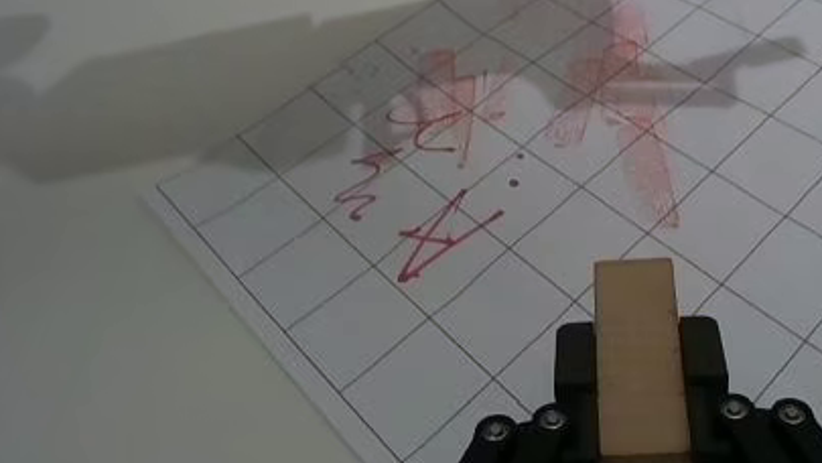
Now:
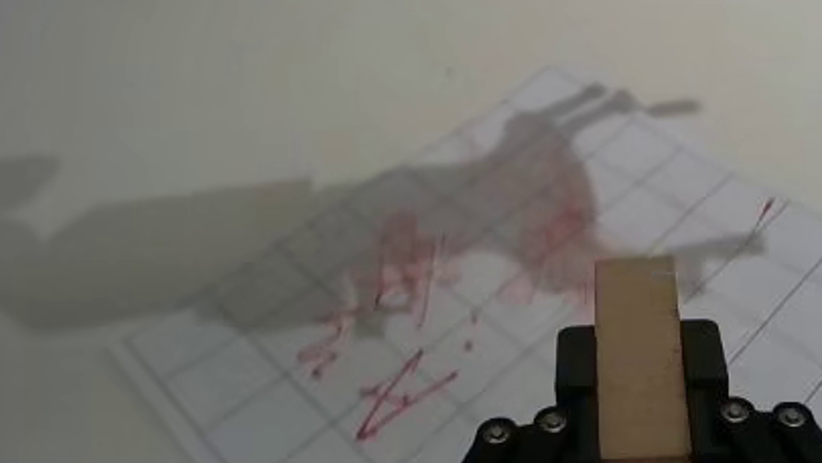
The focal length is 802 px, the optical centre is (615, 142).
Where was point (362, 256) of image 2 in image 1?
[398, 95]
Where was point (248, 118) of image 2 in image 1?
out of view
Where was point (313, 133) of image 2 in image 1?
out of view
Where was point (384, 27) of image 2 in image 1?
out of view
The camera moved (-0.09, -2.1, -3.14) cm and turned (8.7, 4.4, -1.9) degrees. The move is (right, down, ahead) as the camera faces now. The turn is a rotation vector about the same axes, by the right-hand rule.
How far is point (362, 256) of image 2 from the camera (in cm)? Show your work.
Match in image 1: (398, 95)
Lens distortion: small
With the camera's turn undone = (398, 95) rotated by (-8.7, -4.4, 1.9) degrees = (329, 209)
Shift in y = 209 - 256 = -47 px
Pixels from centre = 209 - 142 = 67 px
Depth = (focal length * move down - pixels from centre * move ahead) / shift = (802 * (-2.1) - 67 * (-3.14)) / (-47) = (-1684.2 - (-210.38)) / (-47) = -1473.82 / (-47) = 31.4 cm
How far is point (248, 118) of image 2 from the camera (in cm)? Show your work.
Match in image 1: out of view, so can't triangulate
Depth by eye ≈ 37.6 cm
